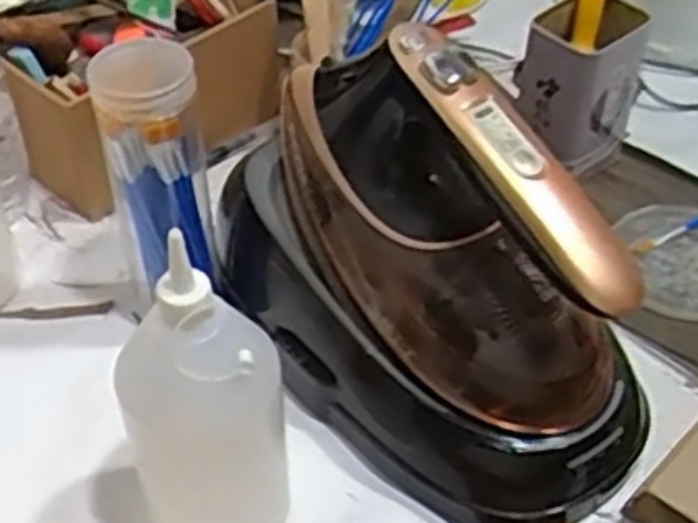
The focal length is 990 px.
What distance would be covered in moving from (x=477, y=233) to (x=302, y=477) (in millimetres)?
174

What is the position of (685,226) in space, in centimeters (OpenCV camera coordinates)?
(24.0, -2.3, 73.3)

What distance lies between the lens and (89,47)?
0.757 meters

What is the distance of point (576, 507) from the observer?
1.762 ft

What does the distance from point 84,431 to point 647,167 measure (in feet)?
1.530

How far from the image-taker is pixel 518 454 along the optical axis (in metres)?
0.526

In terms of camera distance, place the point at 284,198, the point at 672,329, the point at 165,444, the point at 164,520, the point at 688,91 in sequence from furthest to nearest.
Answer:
the point at 688,91, the point at 672,329, the point at 284,198, the point at 164,520, the point at 165,444

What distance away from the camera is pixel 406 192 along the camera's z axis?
1.763 ft

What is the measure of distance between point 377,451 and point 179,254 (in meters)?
0.203

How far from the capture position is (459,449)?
1.744 ft

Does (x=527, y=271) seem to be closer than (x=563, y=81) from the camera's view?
Yes

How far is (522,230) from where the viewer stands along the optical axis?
483 millimetres

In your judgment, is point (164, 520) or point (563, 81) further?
point (563, 81)

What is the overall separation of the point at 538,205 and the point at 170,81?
204 mm

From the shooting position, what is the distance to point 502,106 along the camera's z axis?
496 millimetres

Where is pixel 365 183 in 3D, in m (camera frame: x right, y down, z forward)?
(0.008, -0.041, 0.545)

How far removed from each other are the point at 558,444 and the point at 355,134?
19.8 cm

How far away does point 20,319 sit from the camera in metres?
0.655

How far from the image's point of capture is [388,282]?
1.767 feet

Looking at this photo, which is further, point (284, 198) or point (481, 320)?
point (284, 198)

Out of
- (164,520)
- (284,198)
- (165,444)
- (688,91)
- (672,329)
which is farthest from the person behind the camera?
(688,91)

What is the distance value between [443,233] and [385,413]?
10.6 centimetres

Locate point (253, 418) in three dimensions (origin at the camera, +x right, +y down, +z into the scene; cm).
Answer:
(-4.7, 7.7, 47.8)
